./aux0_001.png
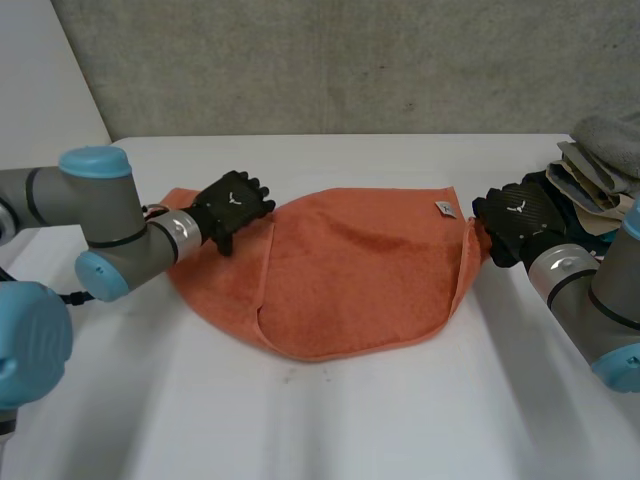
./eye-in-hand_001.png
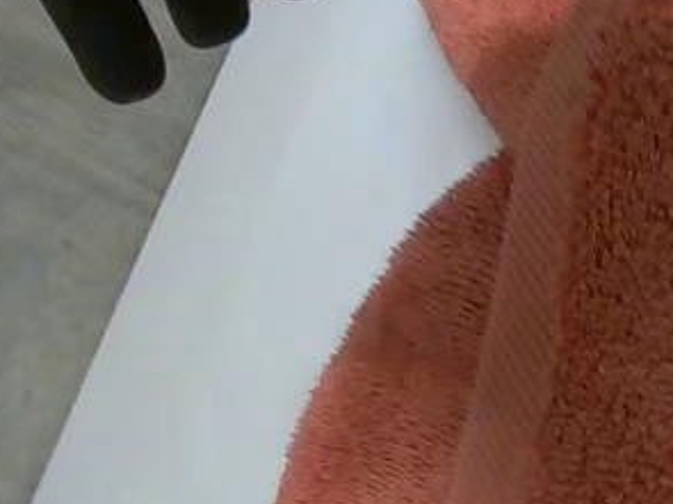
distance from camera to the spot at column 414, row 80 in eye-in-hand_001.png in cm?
31.0
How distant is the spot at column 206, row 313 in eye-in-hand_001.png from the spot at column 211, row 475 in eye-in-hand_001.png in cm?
9.5
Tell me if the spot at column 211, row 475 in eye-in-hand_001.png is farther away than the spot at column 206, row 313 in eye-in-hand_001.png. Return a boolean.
False
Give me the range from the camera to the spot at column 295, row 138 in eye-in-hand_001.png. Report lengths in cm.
39.1
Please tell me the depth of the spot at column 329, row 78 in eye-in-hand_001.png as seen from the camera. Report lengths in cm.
38.8
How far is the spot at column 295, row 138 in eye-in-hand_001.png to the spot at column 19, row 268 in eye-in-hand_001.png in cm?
19.9
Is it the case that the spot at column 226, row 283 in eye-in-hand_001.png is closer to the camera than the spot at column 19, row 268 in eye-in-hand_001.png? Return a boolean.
True
